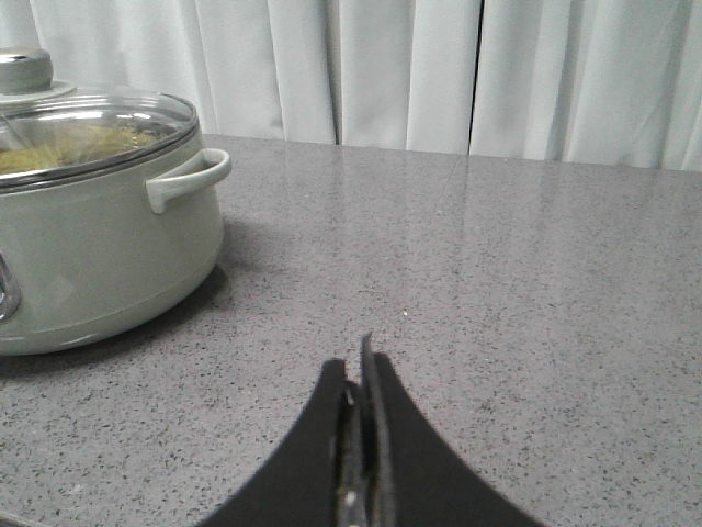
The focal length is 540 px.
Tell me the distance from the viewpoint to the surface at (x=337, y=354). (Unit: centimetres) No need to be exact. 39 centimeters
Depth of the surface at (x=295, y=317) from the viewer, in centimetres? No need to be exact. 43 centimeters
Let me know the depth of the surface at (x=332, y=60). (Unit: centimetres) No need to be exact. 78 centimeters
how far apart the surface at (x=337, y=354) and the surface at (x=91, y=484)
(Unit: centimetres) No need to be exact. 17 centimeters
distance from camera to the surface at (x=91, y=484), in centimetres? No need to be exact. 30 centimeters
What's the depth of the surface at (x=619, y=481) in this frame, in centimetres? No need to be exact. 29 centimeters
